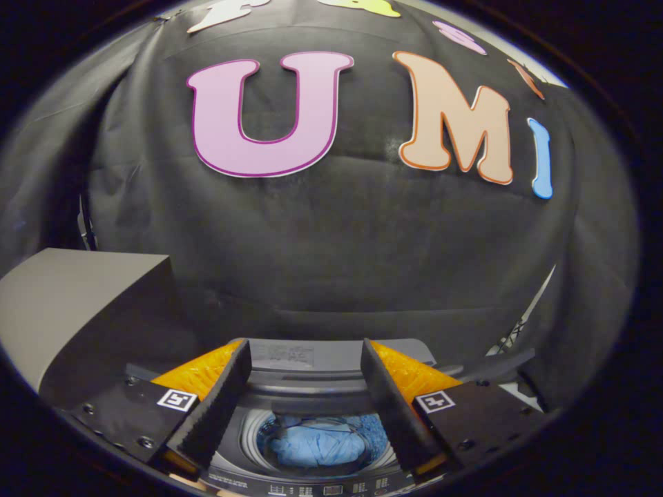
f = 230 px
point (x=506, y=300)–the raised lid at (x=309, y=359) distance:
0.632 meters.
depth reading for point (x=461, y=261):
0.457 meters.
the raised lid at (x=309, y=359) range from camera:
0.311 meters.
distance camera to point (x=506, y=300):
0.536 meters.
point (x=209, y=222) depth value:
0.404 meters.
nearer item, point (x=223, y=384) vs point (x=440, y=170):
Point (x=223, y=384).
